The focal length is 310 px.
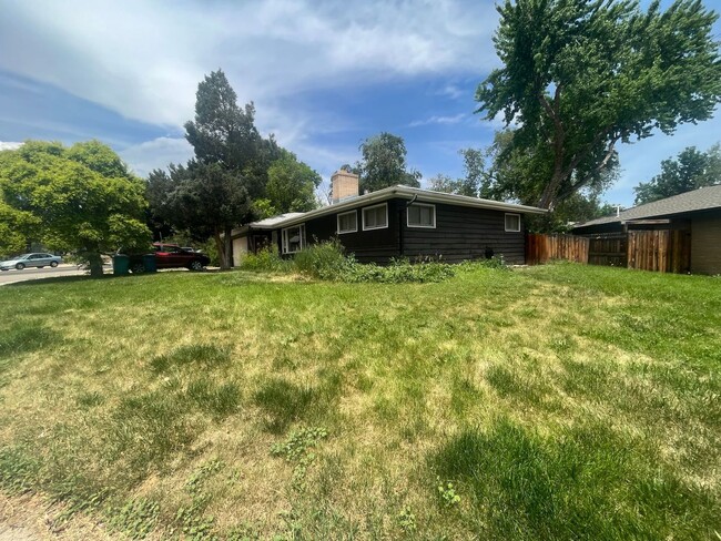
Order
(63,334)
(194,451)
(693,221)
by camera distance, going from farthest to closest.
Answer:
(693,221) → (63,334) → (194,451)

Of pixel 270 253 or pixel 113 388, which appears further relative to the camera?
pixel 270 253

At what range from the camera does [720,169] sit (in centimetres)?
3144

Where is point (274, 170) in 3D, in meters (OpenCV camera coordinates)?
(-8.89, -10.39, 31.95)

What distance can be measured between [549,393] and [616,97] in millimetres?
23084

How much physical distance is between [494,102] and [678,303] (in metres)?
21.4

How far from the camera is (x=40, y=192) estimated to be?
42.2ft

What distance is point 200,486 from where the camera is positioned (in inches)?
70.4

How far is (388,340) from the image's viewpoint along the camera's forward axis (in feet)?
12.9

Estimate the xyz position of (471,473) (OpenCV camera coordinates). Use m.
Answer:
(0.62, 1.13, 1.72)

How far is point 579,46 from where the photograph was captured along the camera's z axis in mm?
18516

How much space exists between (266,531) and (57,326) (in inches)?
236

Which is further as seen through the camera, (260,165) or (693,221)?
(260,165)

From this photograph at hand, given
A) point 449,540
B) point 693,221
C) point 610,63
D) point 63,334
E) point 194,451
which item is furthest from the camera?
point 610,63

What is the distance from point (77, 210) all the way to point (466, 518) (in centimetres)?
1857

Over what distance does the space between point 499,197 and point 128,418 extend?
31.7 metres

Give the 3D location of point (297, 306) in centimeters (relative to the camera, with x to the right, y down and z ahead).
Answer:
(-118, 68, 584)

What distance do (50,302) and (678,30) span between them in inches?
1242

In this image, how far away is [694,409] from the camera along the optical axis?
2.27m

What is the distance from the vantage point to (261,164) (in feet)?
80.6

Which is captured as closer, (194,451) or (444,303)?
(194,451)

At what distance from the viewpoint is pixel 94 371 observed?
3.39 m

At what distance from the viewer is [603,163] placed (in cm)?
2259
